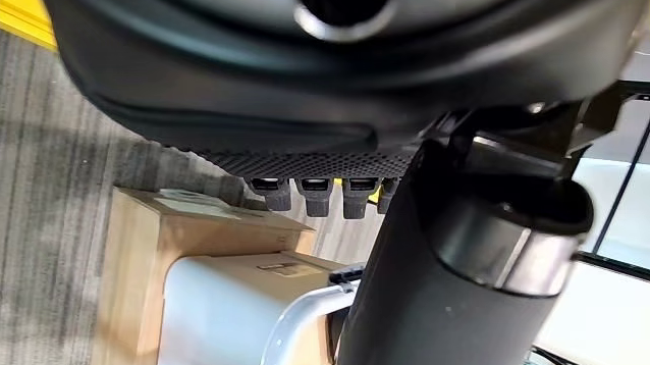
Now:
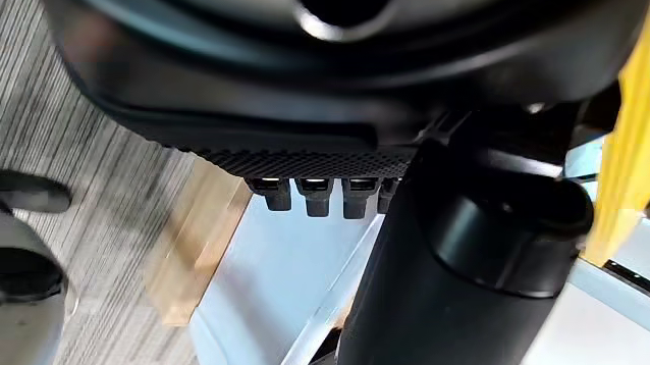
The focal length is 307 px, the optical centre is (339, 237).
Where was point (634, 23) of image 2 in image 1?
on the gripper
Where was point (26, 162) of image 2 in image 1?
out of view
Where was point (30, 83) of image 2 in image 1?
out of view
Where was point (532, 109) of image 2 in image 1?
on the gripper
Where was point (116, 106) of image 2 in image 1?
on the gripper
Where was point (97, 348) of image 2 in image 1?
out of view
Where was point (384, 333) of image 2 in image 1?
on the gripper
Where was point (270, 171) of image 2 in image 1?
on the gripper
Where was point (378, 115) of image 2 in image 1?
on the gripper
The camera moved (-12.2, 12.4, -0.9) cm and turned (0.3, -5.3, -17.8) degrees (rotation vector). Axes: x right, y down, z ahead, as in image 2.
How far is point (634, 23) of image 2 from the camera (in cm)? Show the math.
Match in image 1: it moves with the camera, so can't triangulate
Depth by eye ≈ 3.9 cm
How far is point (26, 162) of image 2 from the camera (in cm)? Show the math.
Match in image 1: out of view, so can't triangulate
Depth by eye ≈ 49.6 cm
